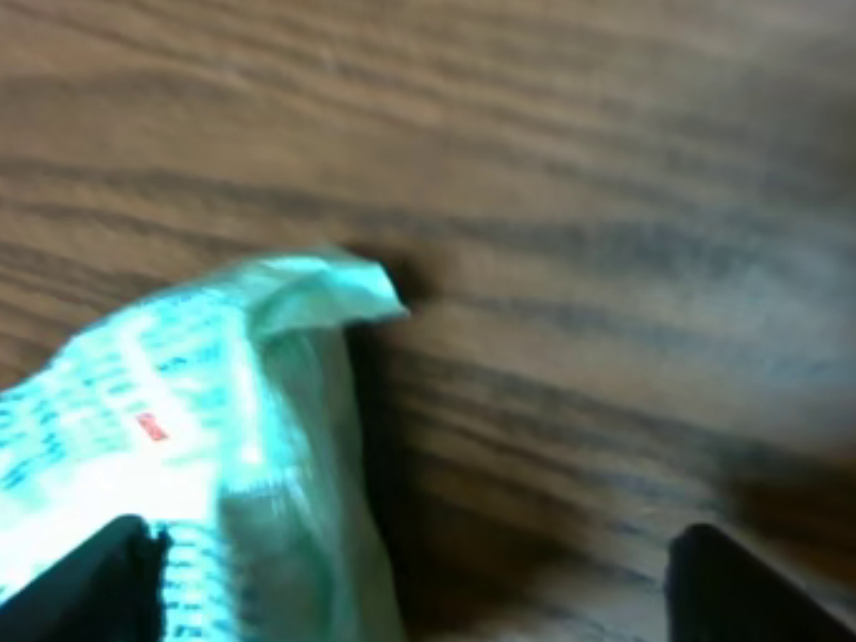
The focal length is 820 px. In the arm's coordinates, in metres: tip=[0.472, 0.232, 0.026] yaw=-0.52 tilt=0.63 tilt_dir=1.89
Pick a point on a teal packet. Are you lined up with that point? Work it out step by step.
Teal packet: pixel (217, 474)
Where the gripper would land if lowered straight down: (528, 497)
Gap right in the image ≈ -0.026 m
Gap up in the image ≈ 0.008 m
Image right, in the arm's axes = (cos(yaw), sin(yaw)) = (cos(-0.52), sin(-0.52)) = (0.868, -0.497)
Image up, in the arm's axes = (-sin(yaw), cos(yaw)) = (0.497, 0.868)
Move = gap right * image right + gap up * image up = -0.026 * (0.868, -0.497) + 0.008 * (0.497, 0.868) = (-0.019, 0.020) m
Goal = tip + move = (0.472, 0.232) + (-0.019, 0.020) = (0.453, 0.252) m
Distance to move = sqrt((-0.019)^2 + 0.020^2) = 0.028 m
Lined up (within 0.02 m)? 0.028 >= 0.02, so no
